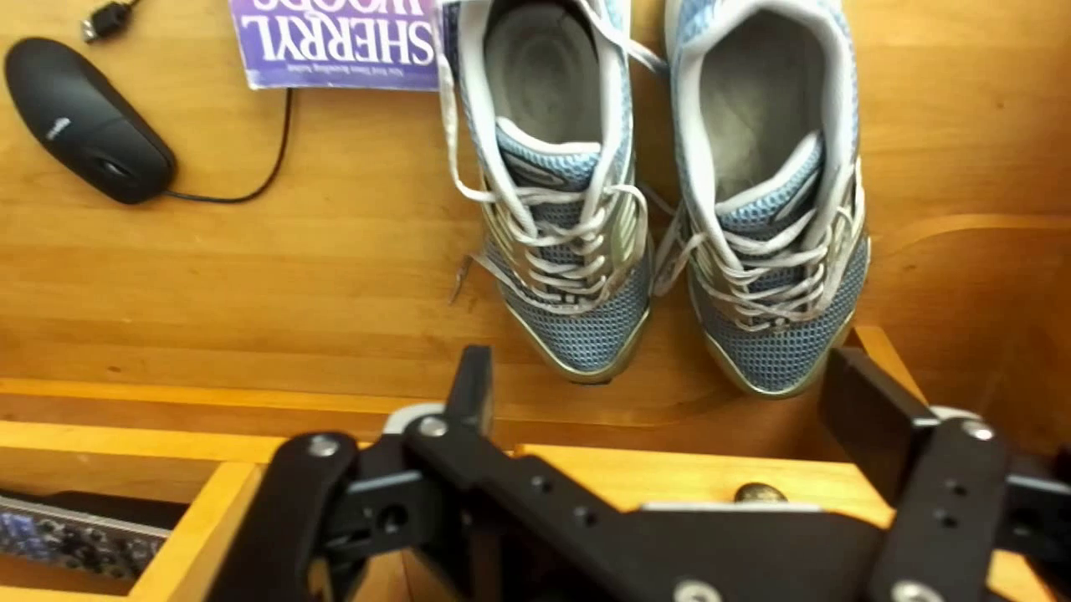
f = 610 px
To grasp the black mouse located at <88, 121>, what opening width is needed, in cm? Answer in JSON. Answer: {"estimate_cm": 5.7}
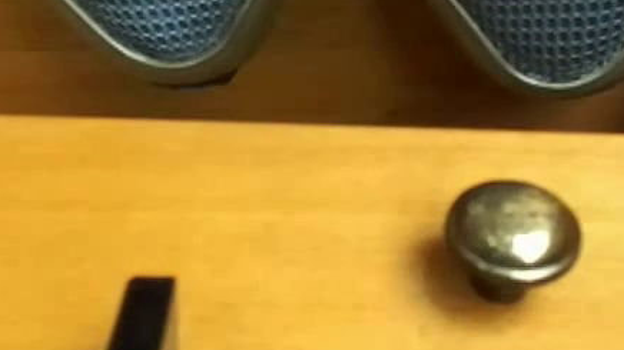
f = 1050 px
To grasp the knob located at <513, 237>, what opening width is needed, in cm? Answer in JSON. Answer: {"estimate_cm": 1.9}
